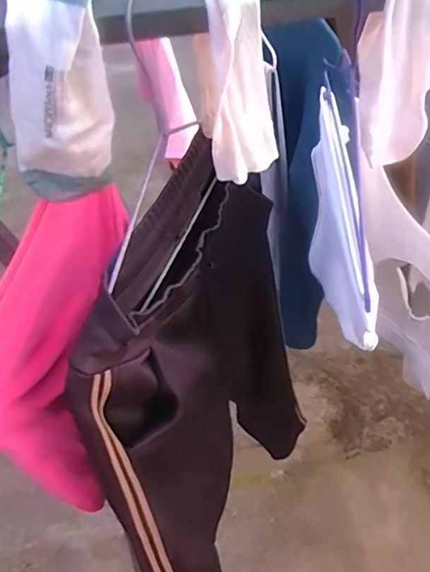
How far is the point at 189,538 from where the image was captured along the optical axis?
0.761 m

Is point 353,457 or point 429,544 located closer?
point 429,544

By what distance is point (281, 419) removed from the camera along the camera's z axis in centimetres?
113.2

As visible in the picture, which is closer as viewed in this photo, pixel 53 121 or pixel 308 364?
pixel 53 121

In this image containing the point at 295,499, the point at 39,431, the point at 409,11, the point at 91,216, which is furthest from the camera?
the point at 295,499

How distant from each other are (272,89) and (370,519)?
118.2cm

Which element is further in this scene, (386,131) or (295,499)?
(295,499)

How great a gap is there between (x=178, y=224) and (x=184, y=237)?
17 millimetres

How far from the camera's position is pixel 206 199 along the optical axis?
1.831ft

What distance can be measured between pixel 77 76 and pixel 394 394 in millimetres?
1541

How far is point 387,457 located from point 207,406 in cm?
103.4

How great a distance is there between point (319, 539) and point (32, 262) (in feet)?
4.115

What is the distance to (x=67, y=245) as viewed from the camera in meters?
0.499

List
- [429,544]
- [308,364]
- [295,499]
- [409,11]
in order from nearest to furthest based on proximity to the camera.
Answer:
[409,11] < [429,544] < [295,499] < [308,364]

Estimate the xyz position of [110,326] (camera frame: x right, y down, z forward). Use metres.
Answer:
(-0.073, 0.028, 0.366)

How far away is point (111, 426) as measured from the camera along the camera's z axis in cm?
43.3

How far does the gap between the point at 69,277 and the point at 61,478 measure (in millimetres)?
182

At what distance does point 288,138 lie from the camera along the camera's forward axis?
855mm

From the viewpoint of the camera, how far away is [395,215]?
634 millimetres

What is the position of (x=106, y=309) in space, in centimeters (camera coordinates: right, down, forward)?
(-7.5, 1.7, 36.8)

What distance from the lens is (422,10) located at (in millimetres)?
380

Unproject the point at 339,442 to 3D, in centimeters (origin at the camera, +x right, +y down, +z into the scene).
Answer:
(38.4, 48.2, 155.9)

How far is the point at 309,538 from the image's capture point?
1382 mm
